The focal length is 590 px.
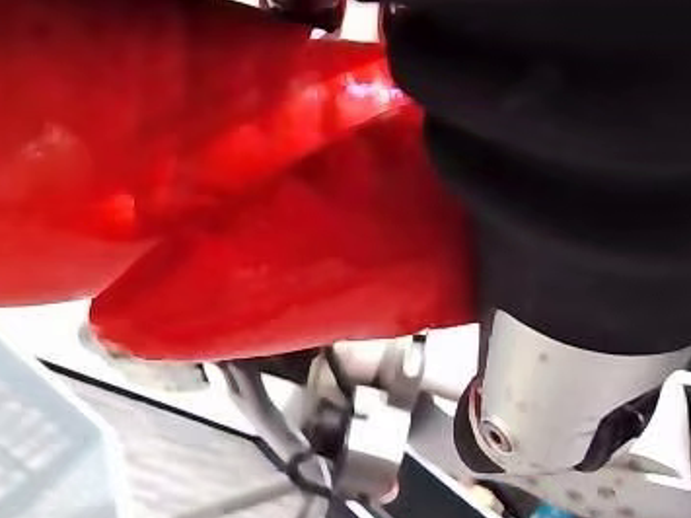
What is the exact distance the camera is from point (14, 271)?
2.96 inches

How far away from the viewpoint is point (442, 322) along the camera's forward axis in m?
0.099

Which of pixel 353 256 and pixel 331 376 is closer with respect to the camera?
pixel 353 256

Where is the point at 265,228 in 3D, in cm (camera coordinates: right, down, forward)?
(-1.1, -0.4, 8.2)

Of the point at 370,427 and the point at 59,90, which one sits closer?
the point at 59,90

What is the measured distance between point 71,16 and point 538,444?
0.412 feet

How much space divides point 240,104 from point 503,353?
5.9 cm

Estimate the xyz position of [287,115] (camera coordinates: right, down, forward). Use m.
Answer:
(-0.008, -0.020, 0.084)

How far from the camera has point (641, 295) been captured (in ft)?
0.267

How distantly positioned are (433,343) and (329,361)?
0.156ft

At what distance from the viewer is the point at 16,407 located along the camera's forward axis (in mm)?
335

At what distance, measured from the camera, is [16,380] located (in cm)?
33.4

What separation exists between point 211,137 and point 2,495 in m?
0.358

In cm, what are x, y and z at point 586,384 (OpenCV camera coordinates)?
(3.8, 2.0, 10.0)

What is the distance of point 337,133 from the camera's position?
8.7 centimetres

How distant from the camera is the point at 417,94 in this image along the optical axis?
7.1 centimetres

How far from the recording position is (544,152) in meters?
0.065

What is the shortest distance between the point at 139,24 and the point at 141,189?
0.022 meters

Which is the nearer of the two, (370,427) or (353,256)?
(353,256)

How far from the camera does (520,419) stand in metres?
0.133
